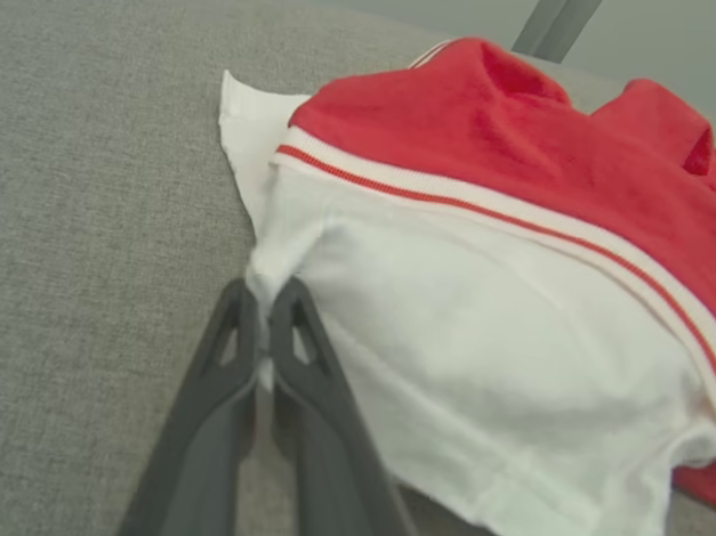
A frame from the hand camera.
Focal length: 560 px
For this image, determine the depth of the spot at pixel (161, 191). approx. 17.6 cm
Range to the spot at pixel (522, 514)? approx. 13.1 cm
The spot at pixel (118, 148) vs the spot at pixel (109, 357), which is nearer the lens? the spot at pixel (109, 357)
How far apart are the spot at pixel (109, 357) and the spot at pixel (118, 148) in real space, point to point? approx. 8.3 cm
The spot at pixel (212, 180) is how far from the camera? approx. 18.7 cm
Please report the distance between the lens and the spot at pixel (185, 243). approx. 16.5 cm
